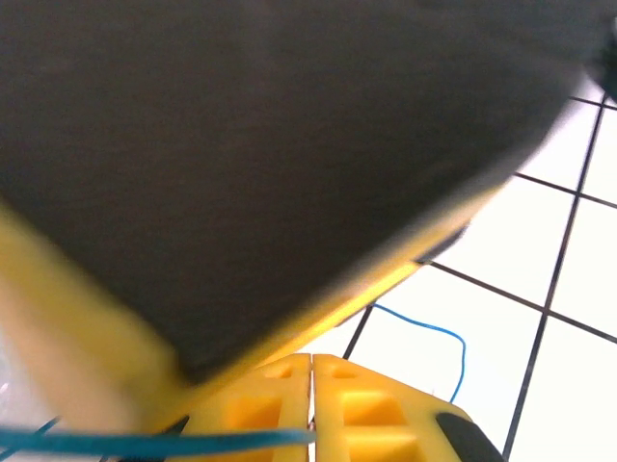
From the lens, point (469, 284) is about 0.254 meters away.
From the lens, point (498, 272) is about 0.256 meters away.
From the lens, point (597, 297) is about 0.241 meters away.
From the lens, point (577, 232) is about 0.264 meters away.
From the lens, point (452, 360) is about 0.232 meters away.
